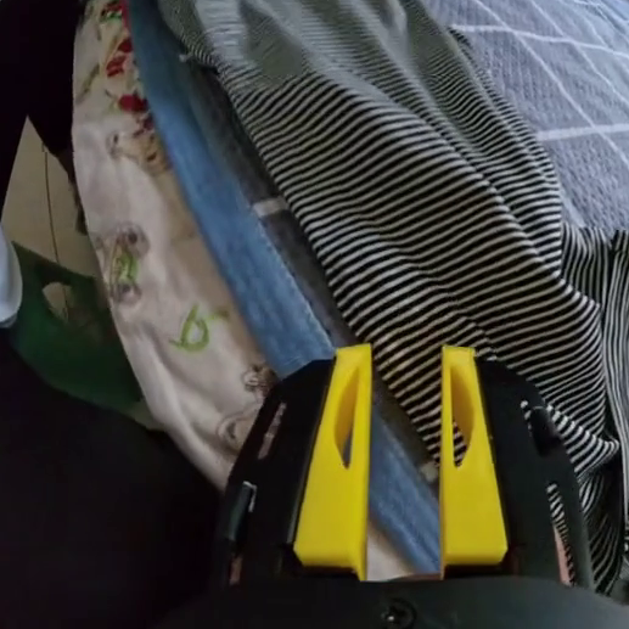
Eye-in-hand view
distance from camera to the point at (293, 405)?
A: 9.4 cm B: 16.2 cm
A
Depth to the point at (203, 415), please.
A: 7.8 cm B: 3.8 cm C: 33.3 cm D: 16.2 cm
D
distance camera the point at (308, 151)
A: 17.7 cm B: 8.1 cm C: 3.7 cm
A
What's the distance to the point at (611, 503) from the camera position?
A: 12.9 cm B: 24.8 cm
A
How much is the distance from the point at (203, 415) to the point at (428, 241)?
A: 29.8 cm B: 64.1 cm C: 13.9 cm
C
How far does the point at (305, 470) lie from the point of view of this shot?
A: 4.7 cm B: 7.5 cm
B
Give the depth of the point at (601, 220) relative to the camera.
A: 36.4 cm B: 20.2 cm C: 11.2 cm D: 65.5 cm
B
